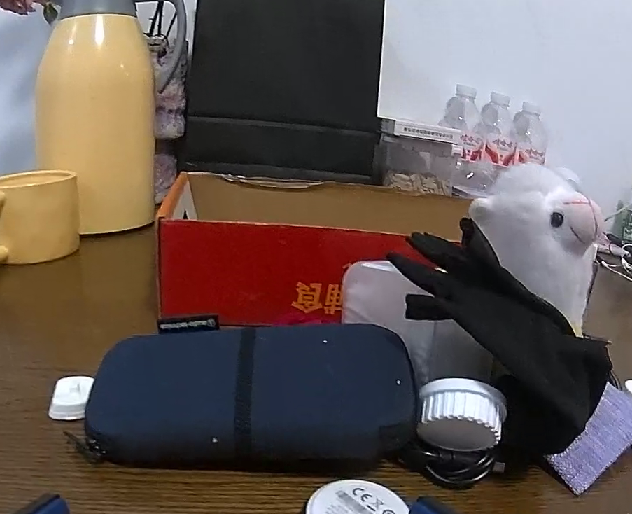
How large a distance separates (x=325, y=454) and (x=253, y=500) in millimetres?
34

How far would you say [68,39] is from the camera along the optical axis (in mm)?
477

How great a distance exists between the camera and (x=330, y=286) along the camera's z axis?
337mm

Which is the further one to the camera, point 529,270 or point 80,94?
point 80,94

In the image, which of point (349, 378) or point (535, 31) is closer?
point (349, 378)

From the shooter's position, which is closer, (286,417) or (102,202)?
(286,417)

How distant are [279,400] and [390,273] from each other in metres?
0.10

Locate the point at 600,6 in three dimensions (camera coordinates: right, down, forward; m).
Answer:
(0.540, -0.499, 0.790)

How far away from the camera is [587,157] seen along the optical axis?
2.854ft

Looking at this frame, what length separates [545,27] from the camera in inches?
31.33

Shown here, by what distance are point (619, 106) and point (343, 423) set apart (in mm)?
950

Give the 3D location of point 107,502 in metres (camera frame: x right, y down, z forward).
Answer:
(-0.080, 0.092, 0.171)

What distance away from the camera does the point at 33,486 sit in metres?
0.17

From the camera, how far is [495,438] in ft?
0.65

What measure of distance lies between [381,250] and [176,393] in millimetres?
178

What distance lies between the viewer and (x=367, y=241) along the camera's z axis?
0.33 m

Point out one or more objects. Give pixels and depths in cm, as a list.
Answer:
- white alpaca plush [544,247]: 22.8 cm
- small white puck [70,398]: 22.1 cm
- navy case [250,394]: 19.6 cm
- black glove [513,328]: 20.3 cm
- white jar lid [458,413]: 19.6 cm
- open red box [247,279]: 32.7 cm

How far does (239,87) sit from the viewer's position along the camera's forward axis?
26.51 inches
